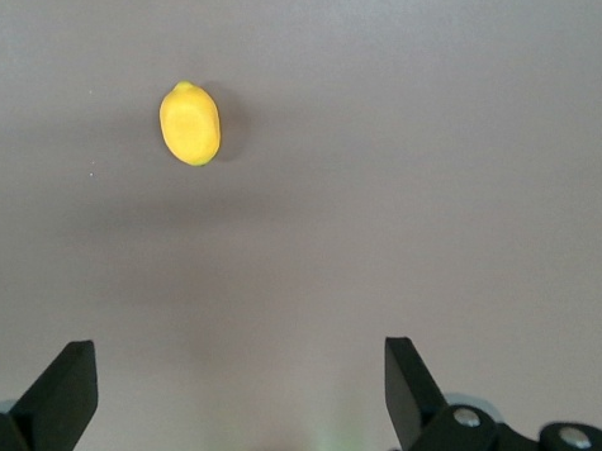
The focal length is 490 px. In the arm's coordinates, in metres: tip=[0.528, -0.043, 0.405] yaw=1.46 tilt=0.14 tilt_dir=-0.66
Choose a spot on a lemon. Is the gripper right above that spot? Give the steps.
Lemon: at (189, 115)
Spot straight below the gripper: (285, 139)
Offset right in the image: about -0.095 m
Offset up in the image: about 0.035 m
Image right, in the arm's axes = (cos(yaw), sin(yaw)) = (cos(1.46), sin(1.46)) = (0.111, 0.994)
Image up, in the arm's axes = (-sin(yaw), cos(yaw)) = (-0.994, 0.111)
Move = offset right * image right + offset up * image up = -0.095 * (0.111, 0.994) + 0.035 * (-0.994, 0.111) = (-0.045, -0.091) m
Goal = tip + move = (0.528, -0.043) + (-0.045, -0.091) = (0.483, -0.134) m
Length of the move = sqrt((-0.045)^2 + (-0.091)^2) = 0.102 m
Lined up (within 0.02 m)? 0.102 >= 0.02, so no
